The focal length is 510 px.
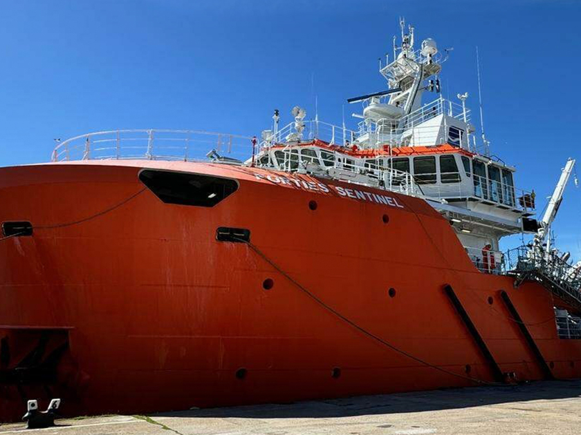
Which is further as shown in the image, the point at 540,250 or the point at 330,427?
the point at 540,250

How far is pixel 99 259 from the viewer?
838 cm

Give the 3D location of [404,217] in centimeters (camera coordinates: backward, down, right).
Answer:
(-1115, 1, 253)

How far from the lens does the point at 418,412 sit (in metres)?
7.79

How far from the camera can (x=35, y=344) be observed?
28.5 feet

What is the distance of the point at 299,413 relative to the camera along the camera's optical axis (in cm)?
766

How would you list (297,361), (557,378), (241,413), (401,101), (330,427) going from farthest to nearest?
(401,101) > (557,378) > (297,361) > (241,413) > (330,427)

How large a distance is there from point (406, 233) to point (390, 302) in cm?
160

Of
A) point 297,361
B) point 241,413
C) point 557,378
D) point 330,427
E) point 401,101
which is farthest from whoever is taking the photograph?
point 401,101

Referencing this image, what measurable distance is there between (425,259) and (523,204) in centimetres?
736

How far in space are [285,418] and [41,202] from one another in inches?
202

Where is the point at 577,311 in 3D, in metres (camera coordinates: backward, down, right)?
(-15.71, 3.01, 9.12)

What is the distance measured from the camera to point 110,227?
8441 mm

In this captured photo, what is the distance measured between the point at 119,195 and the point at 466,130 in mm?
13588

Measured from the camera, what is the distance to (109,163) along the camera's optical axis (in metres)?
8.82

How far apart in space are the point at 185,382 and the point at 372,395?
353cm

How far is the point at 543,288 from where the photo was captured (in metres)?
14.8

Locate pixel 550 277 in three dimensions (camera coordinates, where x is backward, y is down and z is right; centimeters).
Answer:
(-1439, 174, 756)

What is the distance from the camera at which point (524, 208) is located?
16526 mm

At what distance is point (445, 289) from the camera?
11501 millimetres

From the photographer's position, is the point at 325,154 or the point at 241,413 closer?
the point at 241,413

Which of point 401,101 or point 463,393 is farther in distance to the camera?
point 401,101

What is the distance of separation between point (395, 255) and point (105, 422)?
20.7 ft
